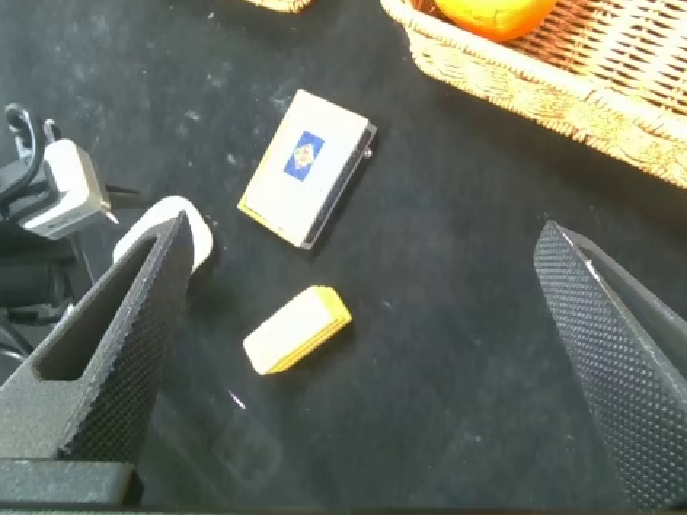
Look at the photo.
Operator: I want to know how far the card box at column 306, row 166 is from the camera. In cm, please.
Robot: 33.1 cm
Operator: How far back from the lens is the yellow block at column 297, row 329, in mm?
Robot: 302 mm
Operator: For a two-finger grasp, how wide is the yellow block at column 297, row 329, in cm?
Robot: 3.4 cm
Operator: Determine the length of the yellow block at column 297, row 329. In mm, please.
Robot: 73 mm
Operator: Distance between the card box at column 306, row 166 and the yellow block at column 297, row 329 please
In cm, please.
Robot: 11.3 cm
